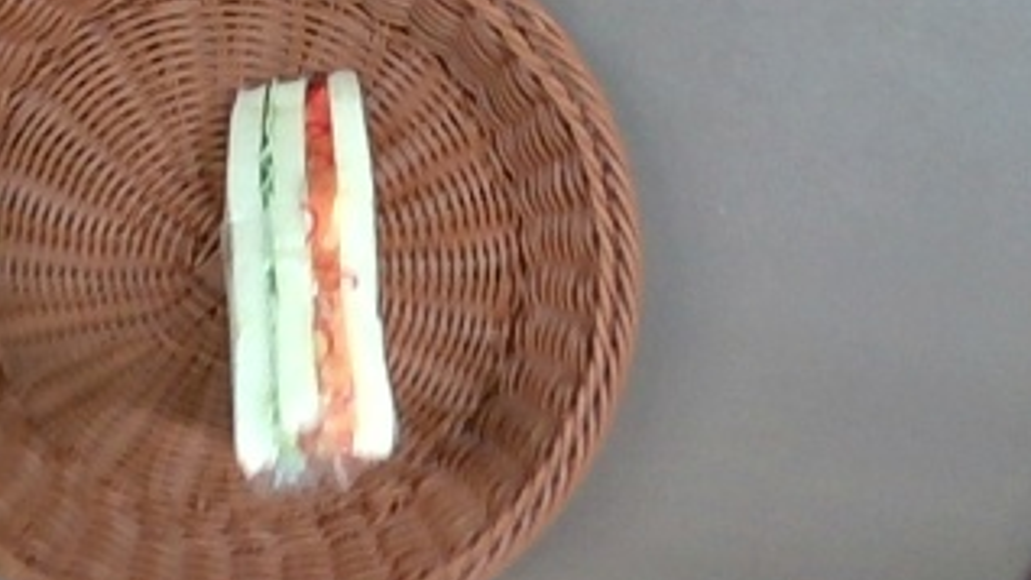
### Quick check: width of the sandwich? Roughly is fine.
5 cm

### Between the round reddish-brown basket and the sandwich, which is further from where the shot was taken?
the round reddish-brown basket

